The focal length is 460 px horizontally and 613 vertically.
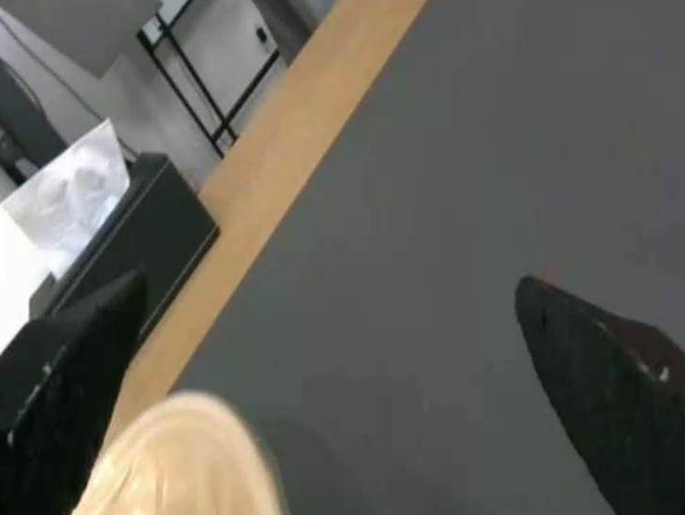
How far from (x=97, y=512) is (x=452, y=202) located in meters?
0.273

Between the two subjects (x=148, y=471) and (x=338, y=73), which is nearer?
(x=148, y=471)

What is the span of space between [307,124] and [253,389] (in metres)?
0.298

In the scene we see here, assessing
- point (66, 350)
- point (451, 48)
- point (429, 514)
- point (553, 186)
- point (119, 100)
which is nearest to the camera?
point (66, 350)

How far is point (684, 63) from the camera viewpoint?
29.7 centimetres

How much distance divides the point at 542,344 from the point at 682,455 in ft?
0.130

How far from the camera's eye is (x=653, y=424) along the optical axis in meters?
0.086

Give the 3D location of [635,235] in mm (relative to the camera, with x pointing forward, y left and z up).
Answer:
(246, -148, 8)

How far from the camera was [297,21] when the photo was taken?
1.243 m

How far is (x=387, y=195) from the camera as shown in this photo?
38.0 centimetres

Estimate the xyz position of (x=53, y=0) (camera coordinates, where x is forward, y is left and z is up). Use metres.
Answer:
(1.469, 0.963, 0.644)

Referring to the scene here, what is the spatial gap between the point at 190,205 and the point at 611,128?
39.5 cm

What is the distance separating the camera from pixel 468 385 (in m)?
0.245

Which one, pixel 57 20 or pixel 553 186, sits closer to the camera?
pixel 553 186

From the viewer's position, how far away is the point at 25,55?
2.135 metres

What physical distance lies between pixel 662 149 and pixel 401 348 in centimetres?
16.4

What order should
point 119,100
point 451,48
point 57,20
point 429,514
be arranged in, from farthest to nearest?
point 119,100, point 57,20, point 451,48, point 429,514

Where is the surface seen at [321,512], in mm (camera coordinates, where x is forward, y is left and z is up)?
(248, 12, -106)

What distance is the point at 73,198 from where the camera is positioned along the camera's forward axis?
470mm

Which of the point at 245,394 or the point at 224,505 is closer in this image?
the point at 224,505

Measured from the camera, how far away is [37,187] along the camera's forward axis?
44.8 cm

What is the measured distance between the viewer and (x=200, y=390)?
0.378 meters

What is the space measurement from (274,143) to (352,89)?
118 millimetres
